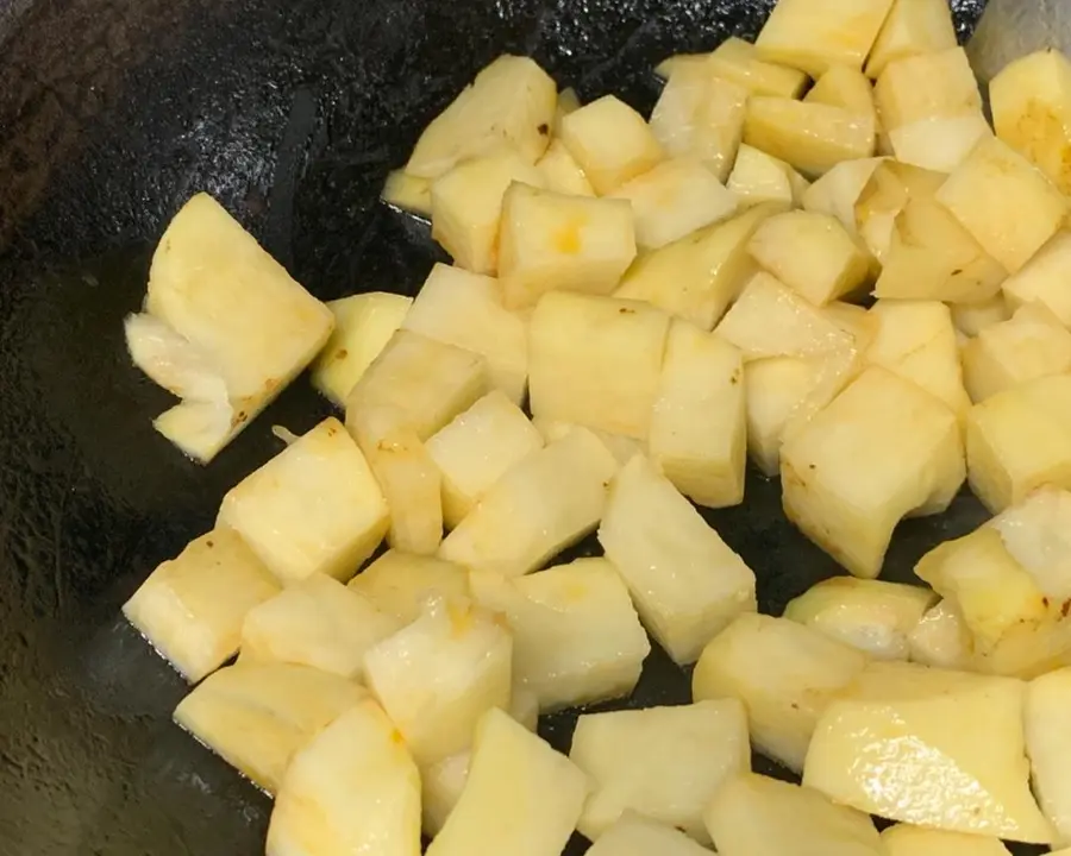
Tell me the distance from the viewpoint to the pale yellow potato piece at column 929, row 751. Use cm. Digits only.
26.3
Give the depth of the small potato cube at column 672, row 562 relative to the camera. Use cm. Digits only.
28.7
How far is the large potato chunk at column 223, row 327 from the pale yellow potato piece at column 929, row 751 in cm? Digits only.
12.6
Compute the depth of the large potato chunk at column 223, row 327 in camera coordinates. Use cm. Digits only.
30.4
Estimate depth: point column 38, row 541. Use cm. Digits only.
28.9
